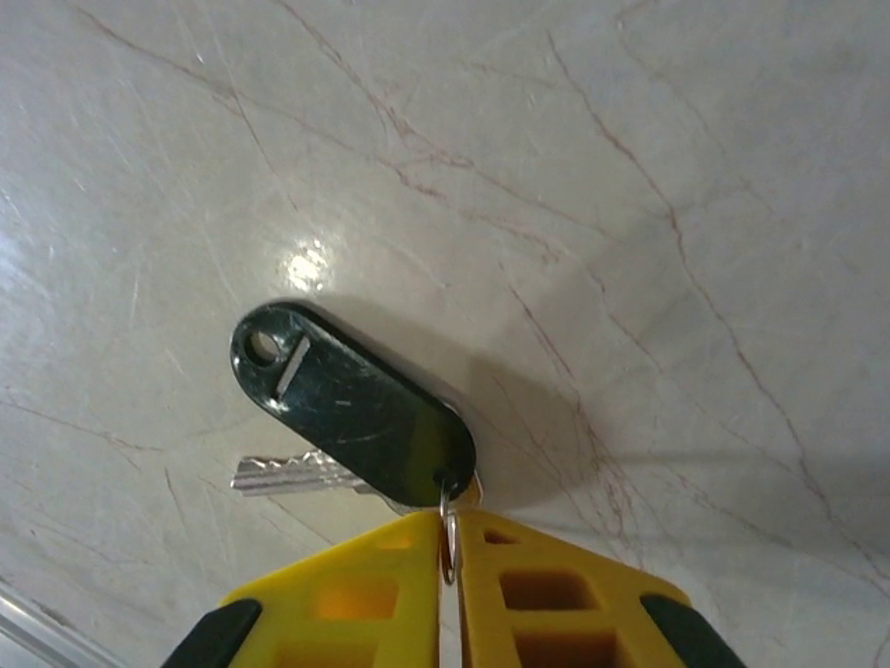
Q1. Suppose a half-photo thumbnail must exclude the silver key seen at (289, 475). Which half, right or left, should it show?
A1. right

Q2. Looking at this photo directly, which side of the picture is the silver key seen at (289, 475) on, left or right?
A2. left

